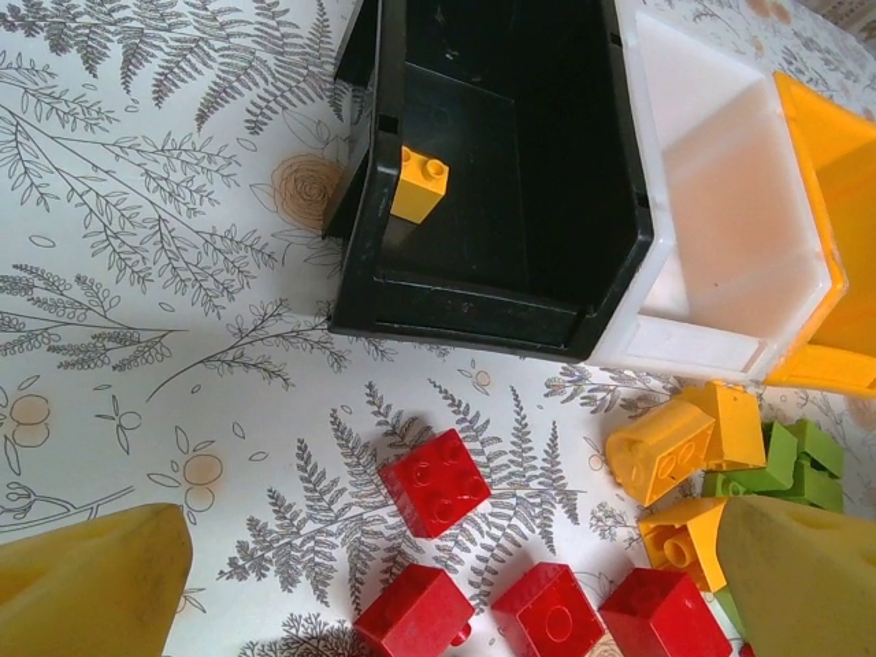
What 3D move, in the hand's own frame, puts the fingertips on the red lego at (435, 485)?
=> Move 0.5cm left, 7.3cm down and 9.0cm forward.
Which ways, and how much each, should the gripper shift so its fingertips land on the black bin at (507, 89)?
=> I'd say 3.5cm right, 6.2cm up and 27.1cm forward.
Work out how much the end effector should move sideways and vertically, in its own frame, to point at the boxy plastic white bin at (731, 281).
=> The gripper should go 16.4cm right and 3.7cm down.
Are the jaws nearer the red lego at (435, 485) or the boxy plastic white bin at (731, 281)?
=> Nearer: the red lego
